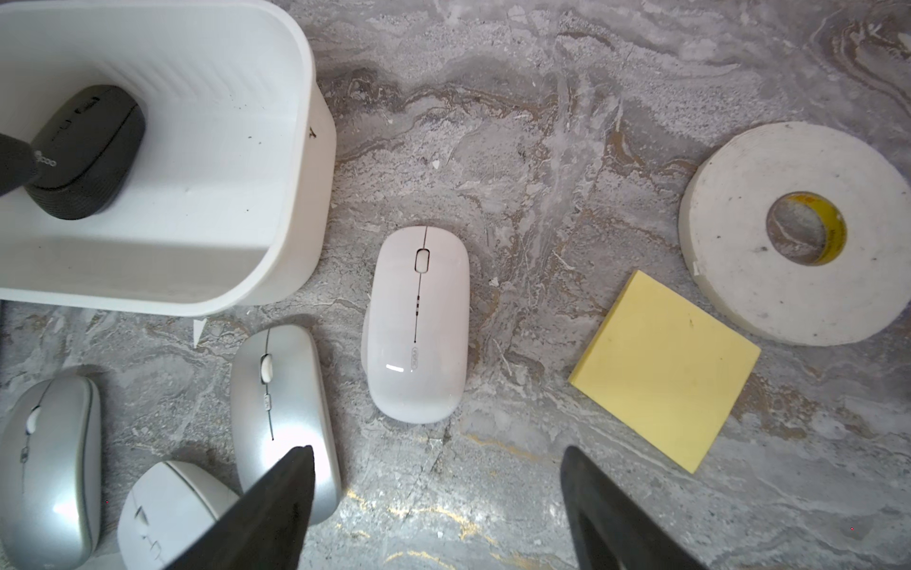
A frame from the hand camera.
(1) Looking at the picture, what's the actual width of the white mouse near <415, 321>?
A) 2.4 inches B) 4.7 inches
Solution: A
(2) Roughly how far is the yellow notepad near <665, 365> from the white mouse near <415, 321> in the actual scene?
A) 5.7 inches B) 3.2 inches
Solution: A
